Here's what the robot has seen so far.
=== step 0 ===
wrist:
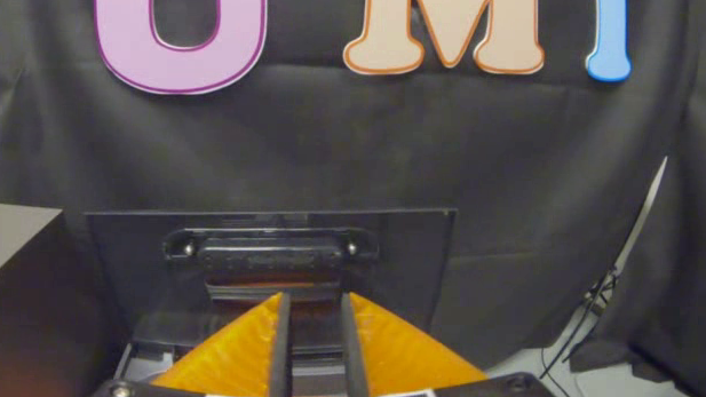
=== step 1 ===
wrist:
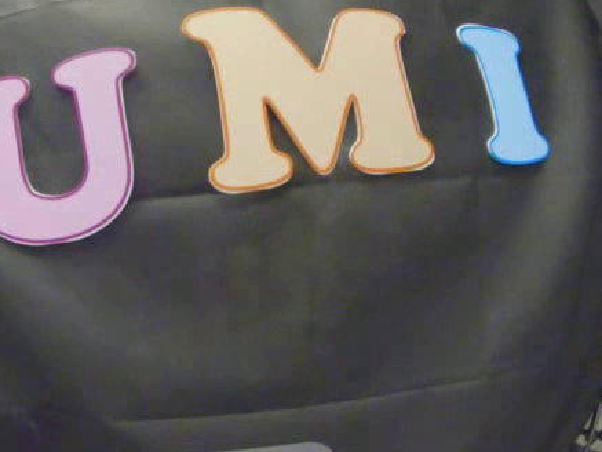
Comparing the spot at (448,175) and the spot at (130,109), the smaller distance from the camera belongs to the spot at (130,109).
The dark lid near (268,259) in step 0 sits 30.6 cm from the camera.
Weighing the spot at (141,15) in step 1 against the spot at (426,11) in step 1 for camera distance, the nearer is the spot at (141,15) in step 1.
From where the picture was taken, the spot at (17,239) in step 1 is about 54.7 cm away.
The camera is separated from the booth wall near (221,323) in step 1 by 60.3 cm.
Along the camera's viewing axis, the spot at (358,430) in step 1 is 65.1 cm out.
